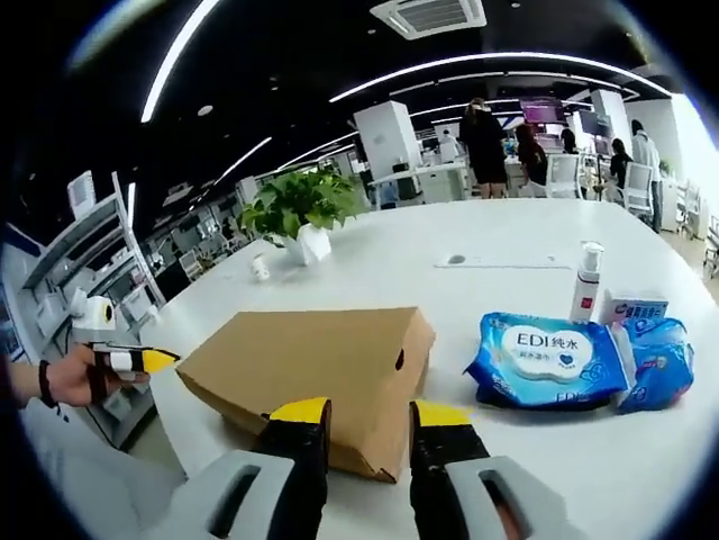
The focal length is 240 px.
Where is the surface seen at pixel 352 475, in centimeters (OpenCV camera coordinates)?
(-1.6, 18.0, 17.8)

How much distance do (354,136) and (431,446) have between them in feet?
20.828

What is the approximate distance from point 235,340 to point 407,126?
5.856 m

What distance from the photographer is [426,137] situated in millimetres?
5225

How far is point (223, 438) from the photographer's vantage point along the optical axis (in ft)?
0.784

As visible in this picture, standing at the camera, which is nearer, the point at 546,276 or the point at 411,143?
the point at 546,276

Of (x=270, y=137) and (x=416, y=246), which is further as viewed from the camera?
(x=270, y=137)

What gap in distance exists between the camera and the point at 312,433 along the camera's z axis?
0.232 ft

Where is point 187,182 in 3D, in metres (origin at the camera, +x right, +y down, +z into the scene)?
(-4.272, -2.502, 3.927)

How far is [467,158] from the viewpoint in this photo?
226.8 cm

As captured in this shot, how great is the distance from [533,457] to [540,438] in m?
0.021

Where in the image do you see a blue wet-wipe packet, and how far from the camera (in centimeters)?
[548,358], 17.9 centimeters

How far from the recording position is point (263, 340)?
10.04 inches

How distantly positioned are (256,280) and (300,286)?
0.281 meters

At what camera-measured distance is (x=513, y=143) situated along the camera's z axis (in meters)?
3.495

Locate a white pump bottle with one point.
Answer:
[584, 281]

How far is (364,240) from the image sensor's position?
797mm

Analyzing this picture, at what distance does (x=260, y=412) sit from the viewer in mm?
150
